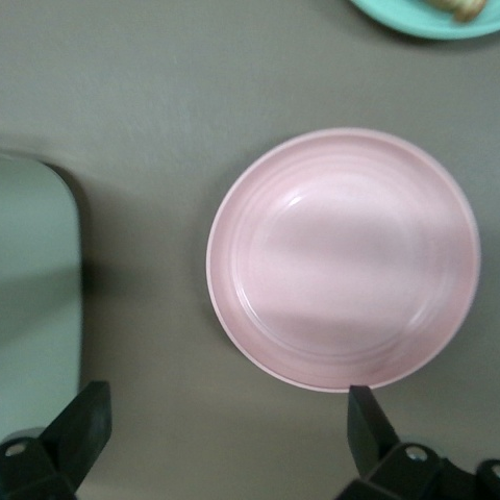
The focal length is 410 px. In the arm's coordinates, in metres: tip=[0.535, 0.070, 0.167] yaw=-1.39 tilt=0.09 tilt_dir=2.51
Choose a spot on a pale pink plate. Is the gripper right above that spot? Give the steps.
Pale pink plate: at (344, 258)
Going straight down, the gripper lands at: (256, 300)
Gap right in the image ≈ 0.070 m
Gap up in the image ≈ 0.033 m
Image right, in the arm's axes = (cos(yaw), sin(yaw)) = (cos(-1.39), sin(-1.39)) = (0.180, -0.984)
Image up, in the arm's axes = (-sin(yaw), cos(yaw)) = (0.984, 0.180)
Move = gap right × image right + gap up × image up = 0.070 × (0.180, -0.984) + 0.033 × (0.984, 0.180) = (0.045, -0.063) m
Goal = tip + move = (0.535, 0.070) + (0.045, -0.063) = (0.580, 0.007) m
Length of the move = √(0.045² + (-0.063)²) = 0.077 m
Lined up (within 0.02 m)? 0.077 ≥ 0.02, so no
